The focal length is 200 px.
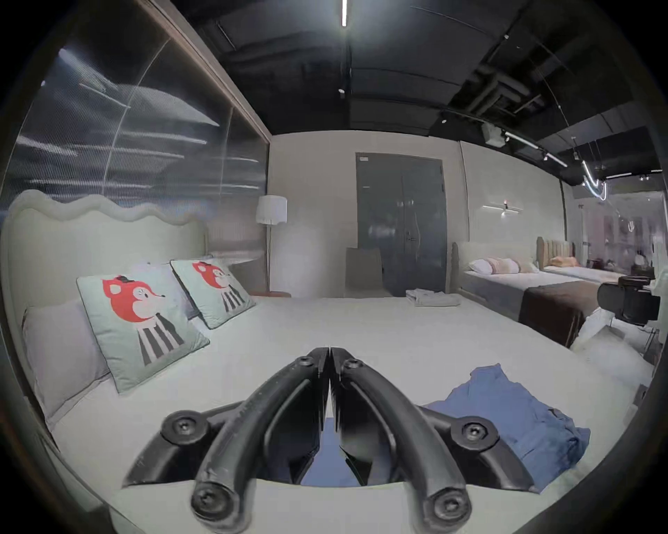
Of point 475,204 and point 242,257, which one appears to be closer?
point 242,257

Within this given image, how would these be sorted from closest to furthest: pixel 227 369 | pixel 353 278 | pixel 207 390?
pixel 207 390 → pixel 227 369 → pixel 353 278

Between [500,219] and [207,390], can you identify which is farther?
[500,219]

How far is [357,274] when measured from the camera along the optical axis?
201.1 centimetres

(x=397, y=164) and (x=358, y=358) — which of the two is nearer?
(x=358, y=358)

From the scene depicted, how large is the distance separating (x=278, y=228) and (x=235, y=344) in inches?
93.88

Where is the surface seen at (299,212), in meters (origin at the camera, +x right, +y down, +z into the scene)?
(-0.521, -0.793, 2.821)

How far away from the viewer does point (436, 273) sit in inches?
114.09

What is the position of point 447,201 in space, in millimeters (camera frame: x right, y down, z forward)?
(1827, -1063, 2764)

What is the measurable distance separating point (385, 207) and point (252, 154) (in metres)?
2.053

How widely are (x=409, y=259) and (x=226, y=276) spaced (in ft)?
8.402

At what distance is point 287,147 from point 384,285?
2.660 metres

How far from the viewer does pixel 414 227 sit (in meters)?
2.831

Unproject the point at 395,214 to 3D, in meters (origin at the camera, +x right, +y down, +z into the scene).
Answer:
(0.915, -0.781, 2.818)

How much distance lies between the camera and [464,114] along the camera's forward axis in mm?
1839

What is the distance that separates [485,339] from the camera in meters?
0.605

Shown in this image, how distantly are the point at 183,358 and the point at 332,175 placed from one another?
2.879 m

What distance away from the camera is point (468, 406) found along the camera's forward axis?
1.014 ft

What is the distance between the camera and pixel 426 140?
2.667 metres

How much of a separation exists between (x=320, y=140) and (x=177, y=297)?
2962mm

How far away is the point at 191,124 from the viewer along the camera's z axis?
1.048 meters

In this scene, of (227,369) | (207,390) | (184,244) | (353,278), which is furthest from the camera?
(353,278)

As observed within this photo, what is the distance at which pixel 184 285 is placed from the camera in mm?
783
